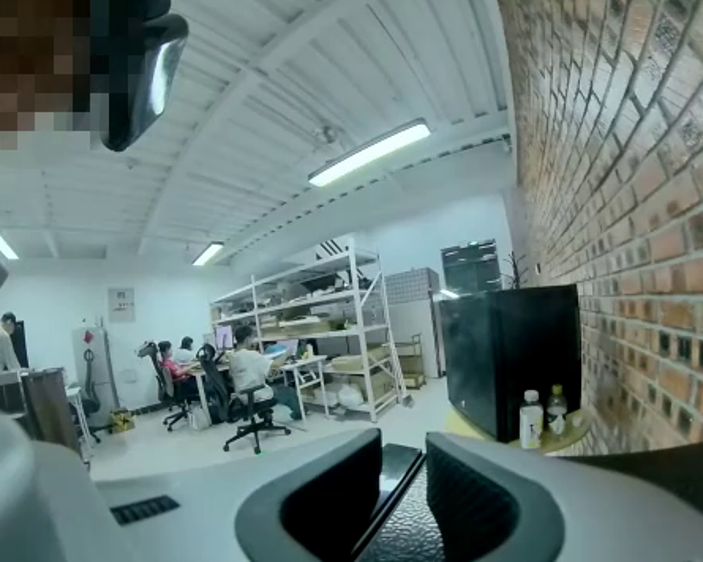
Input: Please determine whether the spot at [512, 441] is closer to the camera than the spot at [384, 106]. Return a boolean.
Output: True
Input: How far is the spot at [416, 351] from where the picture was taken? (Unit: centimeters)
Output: ~348 cm
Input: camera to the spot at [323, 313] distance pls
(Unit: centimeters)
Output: ~315 cm
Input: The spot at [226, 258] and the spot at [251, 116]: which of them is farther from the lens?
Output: The spot at [226, 258]
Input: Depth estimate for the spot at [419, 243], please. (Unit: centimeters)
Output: ~396 cm
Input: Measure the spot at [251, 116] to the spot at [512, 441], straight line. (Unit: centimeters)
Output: ~274 cm
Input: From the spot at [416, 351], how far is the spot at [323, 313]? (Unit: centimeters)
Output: ~156 cm
